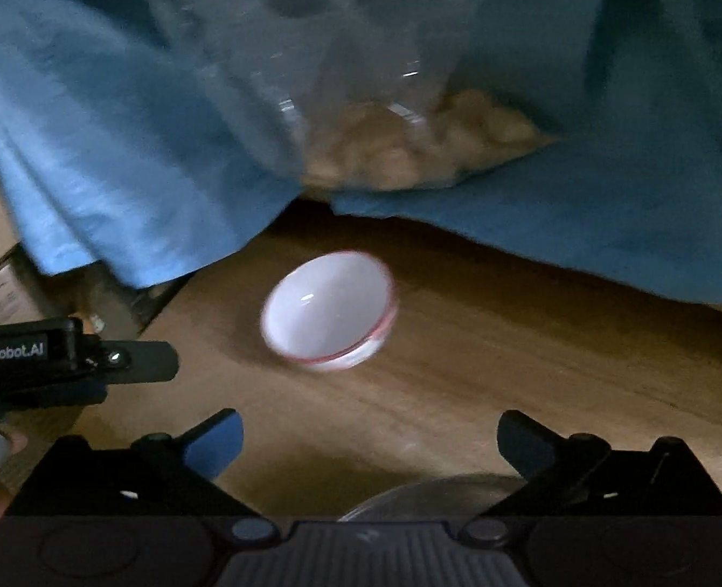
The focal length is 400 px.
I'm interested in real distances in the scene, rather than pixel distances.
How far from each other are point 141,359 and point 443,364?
0.162 meters

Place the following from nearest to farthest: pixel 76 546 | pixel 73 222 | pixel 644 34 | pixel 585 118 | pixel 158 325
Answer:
1. pixel 76 546
2. pixel 644 34
3. pixel 585 118
4. pixel 73 222
5. pixel 158 325

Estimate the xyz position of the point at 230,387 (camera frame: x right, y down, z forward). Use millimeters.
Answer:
(-92, 65, 265)

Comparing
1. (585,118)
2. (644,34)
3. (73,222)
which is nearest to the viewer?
(644,34)

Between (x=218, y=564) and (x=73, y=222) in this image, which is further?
(x=73, y=222)

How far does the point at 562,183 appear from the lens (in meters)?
0.192

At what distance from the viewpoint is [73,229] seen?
27.4 centimetres

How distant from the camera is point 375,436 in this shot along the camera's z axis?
0.691 ft

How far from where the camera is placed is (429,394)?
217mm

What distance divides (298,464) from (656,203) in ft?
0.780

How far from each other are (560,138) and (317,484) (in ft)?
0.814

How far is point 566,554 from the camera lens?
0.140 feet

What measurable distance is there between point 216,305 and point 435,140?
0.224m

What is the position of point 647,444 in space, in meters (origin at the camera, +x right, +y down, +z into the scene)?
(0.145, 0.074, 0.154)

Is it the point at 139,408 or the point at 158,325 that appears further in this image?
the point at 158,325

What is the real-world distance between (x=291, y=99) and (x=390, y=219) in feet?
0.500

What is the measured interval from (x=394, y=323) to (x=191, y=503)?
0.670ft

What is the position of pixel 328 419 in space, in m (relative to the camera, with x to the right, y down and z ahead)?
(-0.019, 0.073, 0.226)

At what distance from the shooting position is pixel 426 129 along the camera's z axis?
0.652 ft

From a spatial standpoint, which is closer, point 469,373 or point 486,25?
point 486,25

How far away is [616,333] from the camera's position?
0.199 meters

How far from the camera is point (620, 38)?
0.148 metres

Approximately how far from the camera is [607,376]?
186 millimetres
